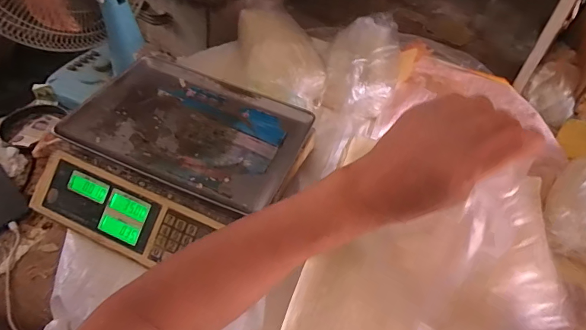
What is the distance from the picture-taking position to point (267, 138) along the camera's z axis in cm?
62.9

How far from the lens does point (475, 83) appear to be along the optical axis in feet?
2.902

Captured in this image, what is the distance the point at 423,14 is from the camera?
1304 mm

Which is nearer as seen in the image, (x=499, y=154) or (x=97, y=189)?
(x=499, y=154)

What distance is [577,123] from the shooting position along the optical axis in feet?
2.835

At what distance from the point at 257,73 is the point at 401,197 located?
1.703ft

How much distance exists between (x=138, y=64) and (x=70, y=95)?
0.300 m

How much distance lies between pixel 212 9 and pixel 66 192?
0.531m

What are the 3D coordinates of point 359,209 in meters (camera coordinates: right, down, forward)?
(0.048, 0.032, 0.286)

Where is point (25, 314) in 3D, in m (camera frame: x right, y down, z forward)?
(-0.401, 0.224, 0.598)

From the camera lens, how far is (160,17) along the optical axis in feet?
3.228

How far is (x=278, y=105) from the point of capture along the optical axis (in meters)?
0.664

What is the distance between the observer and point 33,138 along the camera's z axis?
810 millimetres

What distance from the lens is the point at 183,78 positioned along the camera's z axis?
69.7 centimetres

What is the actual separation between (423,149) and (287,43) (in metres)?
0.528

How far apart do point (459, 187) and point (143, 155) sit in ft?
1.513

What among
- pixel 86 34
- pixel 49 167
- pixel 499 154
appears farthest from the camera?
pixel 86 34

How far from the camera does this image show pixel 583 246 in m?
0.592

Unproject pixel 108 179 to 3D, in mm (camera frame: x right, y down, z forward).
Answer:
(-263, 21, 571)

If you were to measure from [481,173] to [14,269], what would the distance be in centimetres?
69.3

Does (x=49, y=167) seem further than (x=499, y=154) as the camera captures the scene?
Yes

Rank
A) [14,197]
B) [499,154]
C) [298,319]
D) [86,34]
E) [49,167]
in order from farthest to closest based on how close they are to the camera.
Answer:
[86,34] > [14,197] > [49,167] > [298,319] > [499,154]

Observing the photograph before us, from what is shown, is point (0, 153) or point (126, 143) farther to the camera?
point (0, 153)
